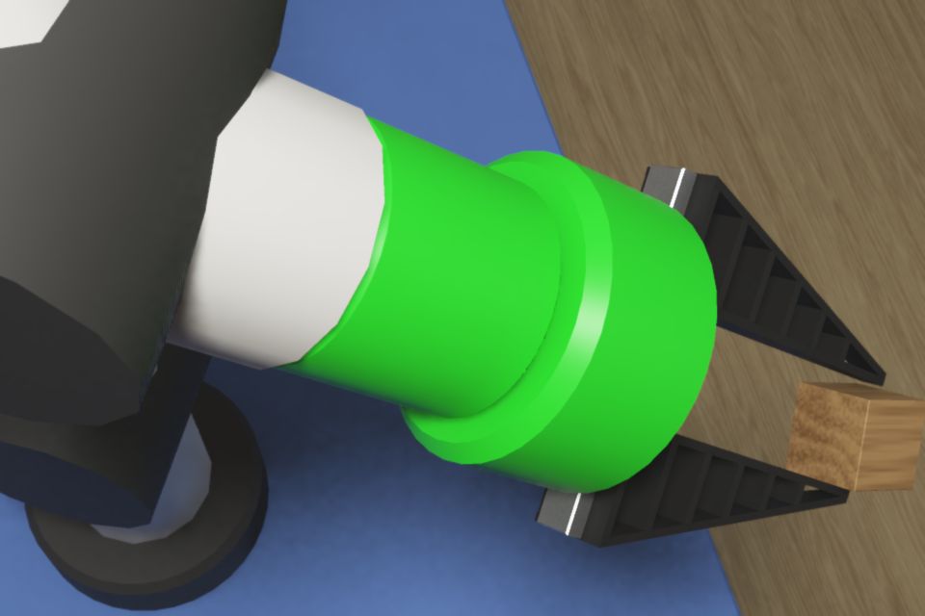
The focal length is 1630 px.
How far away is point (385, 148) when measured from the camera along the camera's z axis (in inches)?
14.39

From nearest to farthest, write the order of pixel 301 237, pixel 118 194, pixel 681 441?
pixel 118 194, pixel 301 237, pixel 681 441

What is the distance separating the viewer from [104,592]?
743 millimetres

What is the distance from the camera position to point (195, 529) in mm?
751

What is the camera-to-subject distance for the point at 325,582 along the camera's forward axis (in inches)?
30.53

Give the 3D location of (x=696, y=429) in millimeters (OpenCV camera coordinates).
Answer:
(226, 118, 1574)

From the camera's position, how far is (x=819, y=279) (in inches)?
64.74

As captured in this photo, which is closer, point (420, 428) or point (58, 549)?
point (420, 428)

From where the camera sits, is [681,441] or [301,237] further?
[681,441]

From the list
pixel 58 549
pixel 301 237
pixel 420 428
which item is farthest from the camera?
pixel 58 549

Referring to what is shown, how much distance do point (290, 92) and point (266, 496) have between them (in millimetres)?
455

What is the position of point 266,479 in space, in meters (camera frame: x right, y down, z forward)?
(-0.094, 0.083, 0.785)

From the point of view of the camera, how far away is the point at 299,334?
35.7 cm

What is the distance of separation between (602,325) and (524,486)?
41.9cm

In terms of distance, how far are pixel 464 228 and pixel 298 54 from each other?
1.830ft

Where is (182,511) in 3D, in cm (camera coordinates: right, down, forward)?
(-12.7, 9.2, 73.9)

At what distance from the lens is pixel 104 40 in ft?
1.00

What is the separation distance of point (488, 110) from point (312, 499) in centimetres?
24.0

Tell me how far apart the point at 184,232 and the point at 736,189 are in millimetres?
1416

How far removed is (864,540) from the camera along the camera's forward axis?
1525 mm

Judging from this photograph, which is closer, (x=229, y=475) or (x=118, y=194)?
(x=118, y=194)

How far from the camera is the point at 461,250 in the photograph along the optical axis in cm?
37.0

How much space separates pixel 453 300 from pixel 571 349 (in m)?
0.03
